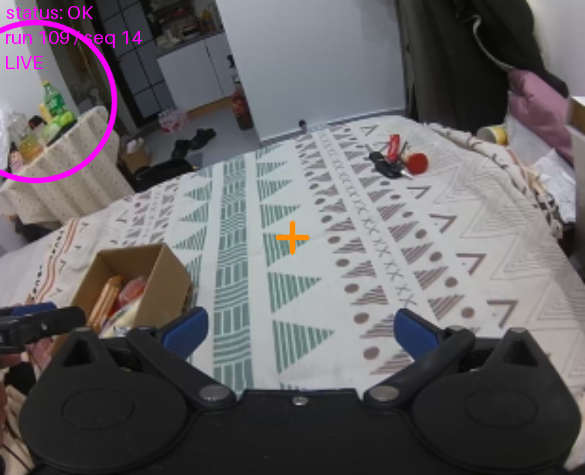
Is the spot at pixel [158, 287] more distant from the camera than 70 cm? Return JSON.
{"value": false}
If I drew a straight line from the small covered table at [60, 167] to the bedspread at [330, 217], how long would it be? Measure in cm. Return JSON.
{"value_cm": 94.9}
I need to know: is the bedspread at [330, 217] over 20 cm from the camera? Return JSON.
{"value": true}
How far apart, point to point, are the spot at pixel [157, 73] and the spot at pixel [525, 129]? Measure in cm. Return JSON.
{"value_cm": 342.6}
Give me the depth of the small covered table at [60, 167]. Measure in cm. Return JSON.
{"value_cm": 74.9}
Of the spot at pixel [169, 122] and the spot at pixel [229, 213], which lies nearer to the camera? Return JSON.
{"value": "spot at pixel [229, 213]"}
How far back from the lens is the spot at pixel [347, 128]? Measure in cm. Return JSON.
{"value_cm": 67.3}
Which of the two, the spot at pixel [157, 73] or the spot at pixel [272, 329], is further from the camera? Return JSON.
{"value": "spot at pixel [157, 73]"}
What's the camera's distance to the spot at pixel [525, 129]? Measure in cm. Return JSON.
{"value_cm": 42.3}
